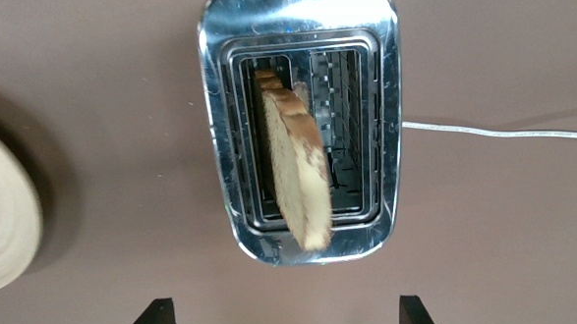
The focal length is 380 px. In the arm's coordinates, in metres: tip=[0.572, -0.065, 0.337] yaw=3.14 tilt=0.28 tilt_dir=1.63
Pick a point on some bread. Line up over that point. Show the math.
Bread: pixel (296, 146)
Where the gripper would land: (291, 217)
Error right in the picture ≈ 0.005 m
Error up in the picture ≈ 0.051 m
Picture right, in the arm's axes = (cos(yaw), sin(yaw)) = (cos(3.14), sin(3.14)) = (-1.000, 0.002)
Picture up, in the arm's axes = (-sin(yaw), cos(yaw)) = (-0.002, -1.000)
Move = error right * picture right + error up * picture up = 0.005 * (-1.000, 0.002) + 0.051 * (-0.002, -1.000) = (-0.005, -0.051) m
Goal = tip + move = (0.572, -0.065) + (-0.005, -0.051) = (0.567, -0.116) m
Distance to move = sqrt((-0.005)^2 + (-0.051)^2) = 0.051 m
Lined up already (within 0.02 m)? 0.051 >= 0.02, so no
